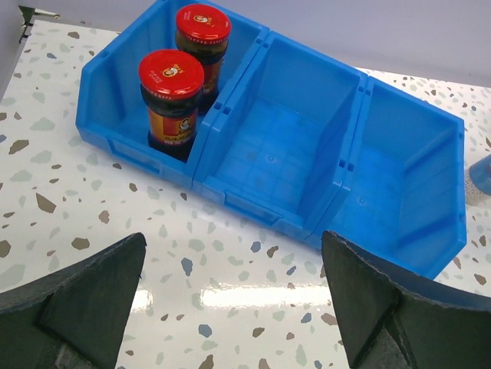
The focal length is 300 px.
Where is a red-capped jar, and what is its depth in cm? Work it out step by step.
Position in the image: (171, 74)
Edge pixels: (145, 103), (197, 106)
Size in the image = √((197 − 145)² + (106 − 103)²) = 52 px
True size ≈ 5.4 cm
Distance from the camera = focal length × true size / size in the image = 300 × 5.4 / 52 = 31.2 cm
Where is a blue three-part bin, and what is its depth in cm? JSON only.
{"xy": [309, 146], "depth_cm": 47.7}
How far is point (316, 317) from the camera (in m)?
0.36
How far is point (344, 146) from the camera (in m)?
0.35
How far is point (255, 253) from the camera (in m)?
0.38
